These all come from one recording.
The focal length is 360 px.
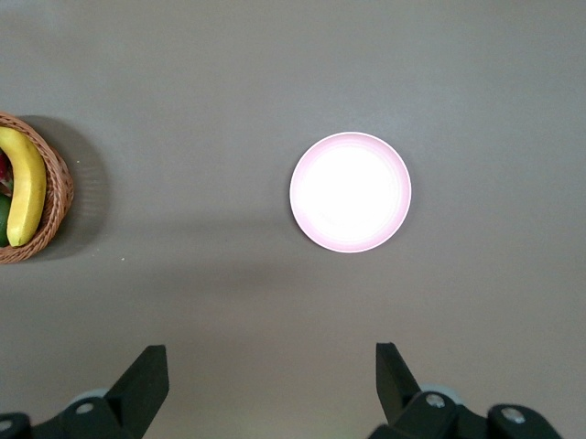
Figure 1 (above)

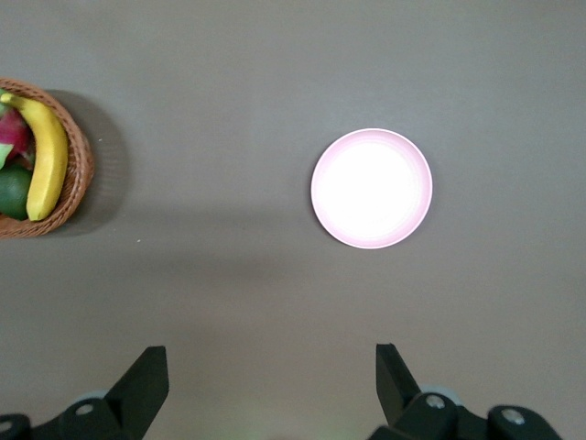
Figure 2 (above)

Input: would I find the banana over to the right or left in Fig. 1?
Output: left
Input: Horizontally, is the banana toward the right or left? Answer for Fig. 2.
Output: left
